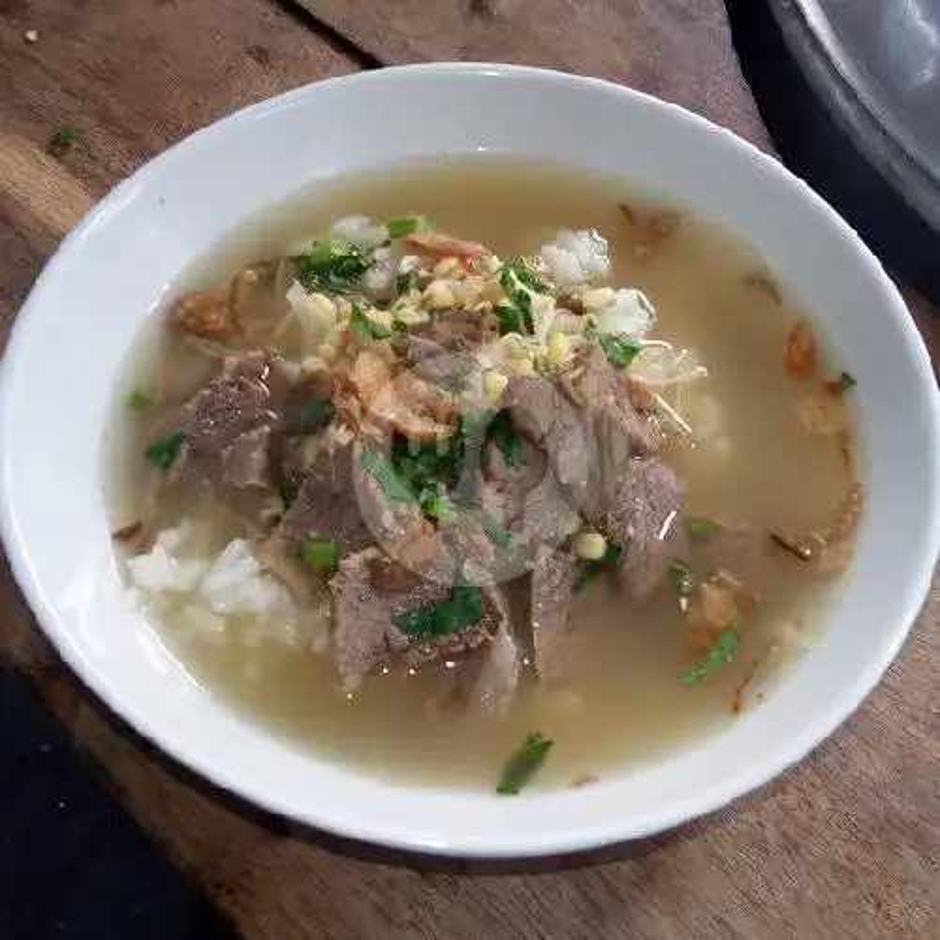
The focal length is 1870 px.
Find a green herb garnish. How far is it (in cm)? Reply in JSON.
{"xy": [446, 613], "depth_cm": 37.8}
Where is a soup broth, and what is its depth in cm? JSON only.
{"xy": [610, 630], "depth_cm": 39.1}
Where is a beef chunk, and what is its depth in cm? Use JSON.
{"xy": [583, 427], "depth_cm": 38.5}
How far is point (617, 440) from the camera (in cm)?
38.9
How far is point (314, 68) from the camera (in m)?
0.453
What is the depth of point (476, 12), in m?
0.463
